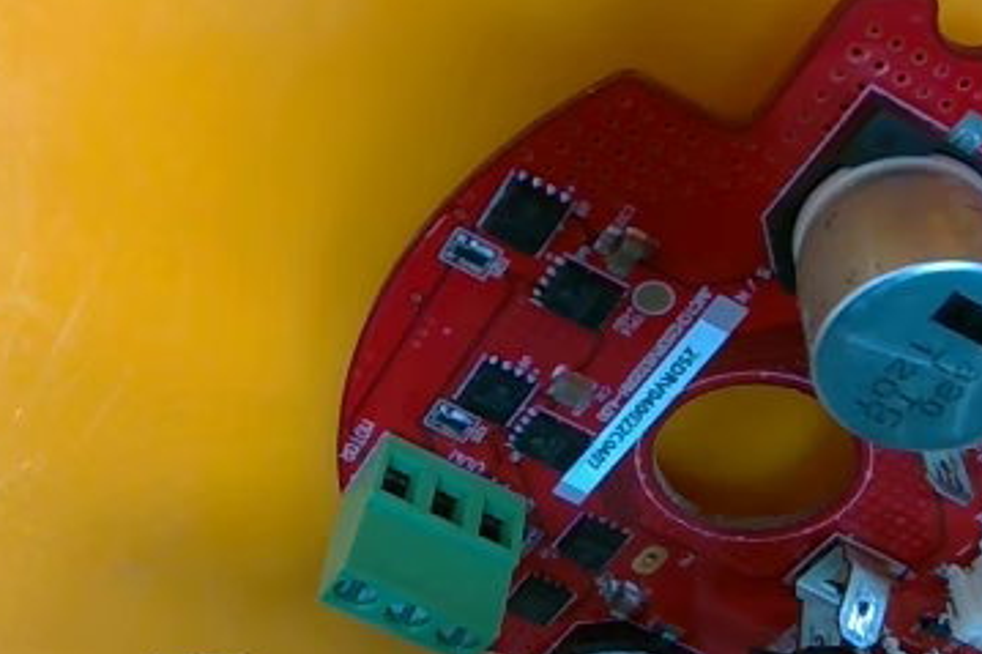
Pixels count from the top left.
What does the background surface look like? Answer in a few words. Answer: A plain yellow-orange surface
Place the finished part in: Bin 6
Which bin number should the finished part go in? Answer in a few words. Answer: Bin 6
How far away from the viewer does the green terminal block at [428, 537] sit? Answer: 0.10 m
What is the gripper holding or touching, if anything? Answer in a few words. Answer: Nothing; no gripper is visible
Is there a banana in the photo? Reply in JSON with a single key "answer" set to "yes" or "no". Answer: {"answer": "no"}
